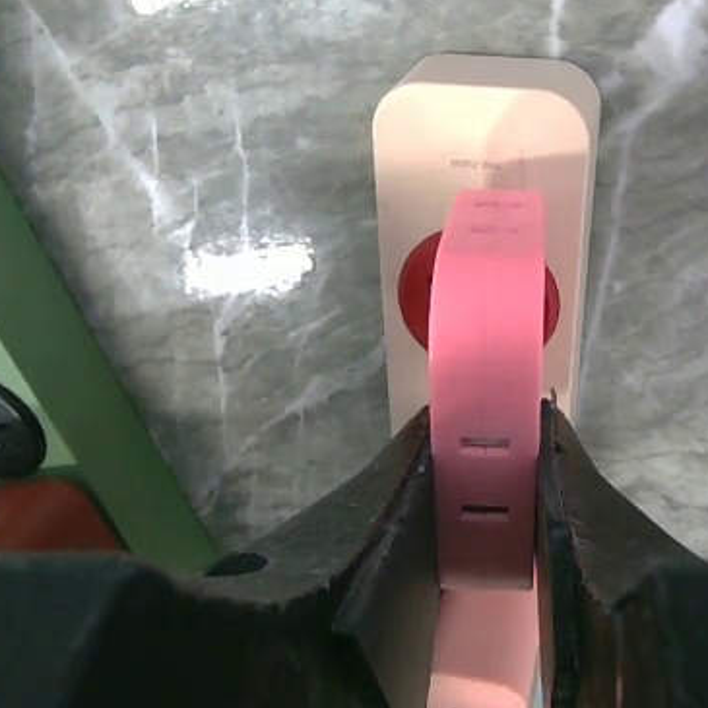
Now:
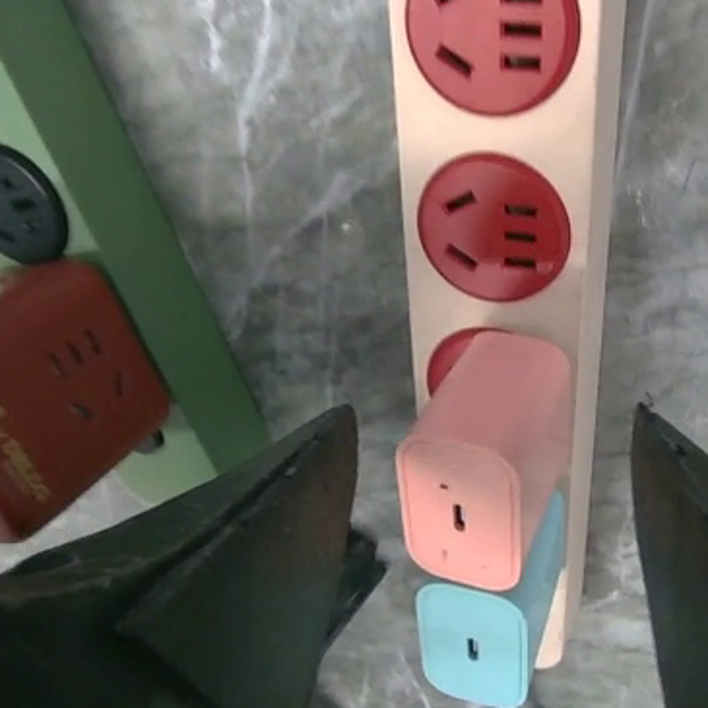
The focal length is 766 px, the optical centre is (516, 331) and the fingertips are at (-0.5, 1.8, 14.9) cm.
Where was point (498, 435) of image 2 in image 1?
[503, 669]
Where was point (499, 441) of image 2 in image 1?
[504, 674]
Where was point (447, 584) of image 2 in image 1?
out of view
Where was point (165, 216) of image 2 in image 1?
[134, 410]
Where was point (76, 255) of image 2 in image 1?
[53, 469]
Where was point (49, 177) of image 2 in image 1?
[24, 401]
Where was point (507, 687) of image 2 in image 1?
out of view
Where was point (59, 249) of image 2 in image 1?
[34, 465]
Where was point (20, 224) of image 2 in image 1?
out of view
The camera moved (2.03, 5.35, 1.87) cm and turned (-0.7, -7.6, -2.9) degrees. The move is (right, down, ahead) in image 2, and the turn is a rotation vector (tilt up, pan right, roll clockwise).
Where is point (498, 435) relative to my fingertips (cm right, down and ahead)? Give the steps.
Same point in image 1: (503, 669)
Lens distortion: small
Corrected for the turn = (503, 669) rotated by (0.7, 7.6, 2.9) degrees = (588, 661)
Shift in y = 661 − 435 = 226 px
Pixels from centre = 661 − 331 = 330 px
Depth = (focal length × move down − pixels from centre × move ahead) ÷ shift = (766 × 5.35 − 330 × 1.87) ÷ 226 = (4098.1 − 617.1) ÷ 226 = 3481 ÷ 226 = 15.4 cm
Right of the camera = (x − centre x) × depth ÷ focal length = (498 − 516) × 15.4 ÷ 766 = -0.4 cm
Down from the camera = (y − centre y) × depth ÷ focal length = (435 − 331) × 15.4 ÷ 766 = 2.1 cm
Offset = (right, down, depth) − fingertips = (-0.4, 2.1, 15.4) − (-0.5, 1.8, 14.9) = (0.1, 0.3, 0.5) cm
Between the fingers? yes
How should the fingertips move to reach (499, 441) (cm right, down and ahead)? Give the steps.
Same point in image 1: (504, 674)
Lens distortion: small
Corrected for the turn = (504, 674) rotated by (0.7, 7.6, 2.9) degrees = (589, 666)
Shift in y = 666 − 441 = 225 px
Pixels from centre = 666 − 331 = 335 px
Depth = (focal length × move down − pixels from centre × move ahead) ÷ shift = (766 × 5.35 − 335 × 1.87) ÷ 225 = (4098.1 − 626.45) ÷ 225 = 3471.65 ÷ 225 = 15.4 cm
Right of the camera = (x − centre x) × depth ÷ focal length = (499 − 516) × 15.4 ÷ 766 = -0.3 cm
Down from the camera = (y − centre y) × depth ÷ focal length = (441 − 331) × 15.4 ÷ 766 = 2.2 cm
Offset = (right, down, depth) − fingertips = (-0.3, 2.2, 15.4) − (-0.5, 1.8, 14.9) = (0.2, 0.4, 0.5) cm
Between the fingers? yes
